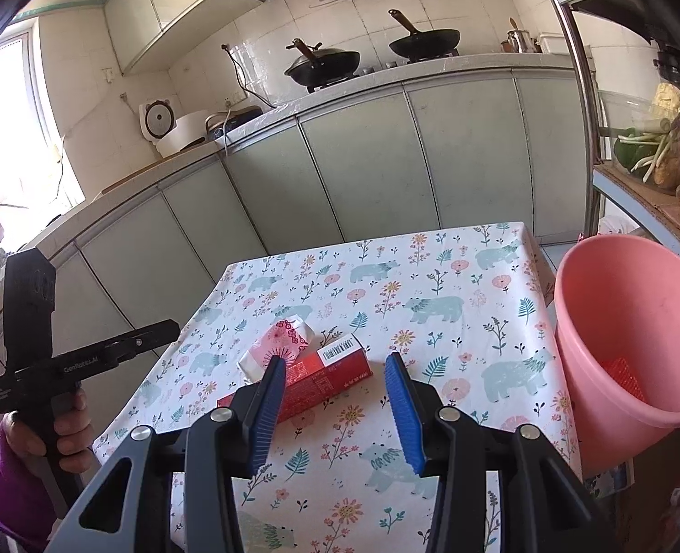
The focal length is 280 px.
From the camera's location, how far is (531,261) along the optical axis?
0.905 feet

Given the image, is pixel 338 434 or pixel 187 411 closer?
pixel 338 434

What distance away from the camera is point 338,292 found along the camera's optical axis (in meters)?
0.365

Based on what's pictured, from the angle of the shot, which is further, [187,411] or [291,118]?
[291,118]

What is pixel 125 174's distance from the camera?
43.55 inches

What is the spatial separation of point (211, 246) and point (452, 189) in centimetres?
92.1

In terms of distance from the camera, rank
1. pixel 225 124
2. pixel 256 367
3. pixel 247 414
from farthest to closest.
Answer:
pixel 225 124, pixel 256 367, pixel 247 414

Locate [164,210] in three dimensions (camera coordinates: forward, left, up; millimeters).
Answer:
(784, 575, 223)

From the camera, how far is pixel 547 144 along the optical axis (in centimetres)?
73.0

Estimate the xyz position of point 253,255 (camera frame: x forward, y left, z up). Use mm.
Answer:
(1214, 386, 97)

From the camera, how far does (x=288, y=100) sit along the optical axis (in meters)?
1.372

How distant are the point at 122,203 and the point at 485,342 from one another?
904 millimetres

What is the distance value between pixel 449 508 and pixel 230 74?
75.81 inches

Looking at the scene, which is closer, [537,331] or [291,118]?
[537,331]

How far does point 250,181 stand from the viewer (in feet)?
3.631

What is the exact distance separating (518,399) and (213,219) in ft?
3.581

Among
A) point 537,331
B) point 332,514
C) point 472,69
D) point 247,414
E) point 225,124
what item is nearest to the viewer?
point 247,414

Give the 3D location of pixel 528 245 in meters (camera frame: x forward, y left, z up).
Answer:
(0.302, -0.242, 0.043)

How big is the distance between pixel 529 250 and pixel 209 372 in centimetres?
43.1

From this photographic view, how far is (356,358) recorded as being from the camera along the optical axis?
0.740 ft

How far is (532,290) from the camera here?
0.238 meters

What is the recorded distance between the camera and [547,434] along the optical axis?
0.429 feet

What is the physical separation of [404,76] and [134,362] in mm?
1200
